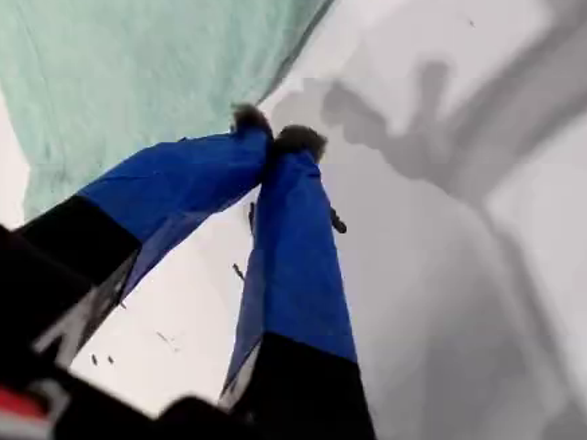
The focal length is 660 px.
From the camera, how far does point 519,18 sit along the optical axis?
148 millimetres

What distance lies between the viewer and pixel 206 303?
222 millimetres

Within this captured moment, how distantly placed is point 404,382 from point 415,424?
1.2 cm

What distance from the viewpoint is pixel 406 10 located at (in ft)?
0.53

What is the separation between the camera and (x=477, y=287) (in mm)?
167

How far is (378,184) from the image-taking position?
6.97 inches

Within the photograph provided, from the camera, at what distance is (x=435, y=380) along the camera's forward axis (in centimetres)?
17.9

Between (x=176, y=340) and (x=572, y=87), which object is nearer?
(x=572, y=87)

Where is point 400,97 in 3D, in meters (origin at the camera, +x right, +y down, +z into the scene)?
(0.027, -0.031, 0.168)

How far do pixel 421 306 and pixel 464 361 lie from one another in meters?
0.02

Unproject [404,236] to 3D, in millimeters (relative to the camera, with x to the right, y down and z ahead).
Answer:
(29, 4, 175)

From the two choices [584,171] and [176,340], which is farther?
[176,340]

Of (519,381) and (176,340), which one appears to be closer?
(519,381)

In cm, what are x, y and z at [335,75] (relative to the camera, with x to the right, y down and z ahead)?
(1.1, -3.9, 17.7)

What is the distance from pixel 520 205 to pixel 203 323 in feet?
0.38

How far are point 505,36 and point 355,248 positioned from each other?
2.66 inches

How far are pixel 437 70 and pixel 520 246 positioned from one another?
4.7 cm

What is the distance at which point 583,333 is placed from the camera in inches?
6.11

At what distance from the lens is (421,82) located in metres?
0.16

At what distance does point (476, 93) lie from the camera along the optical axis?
0.16 m

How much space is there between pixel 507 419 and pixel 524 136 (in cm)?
7.1
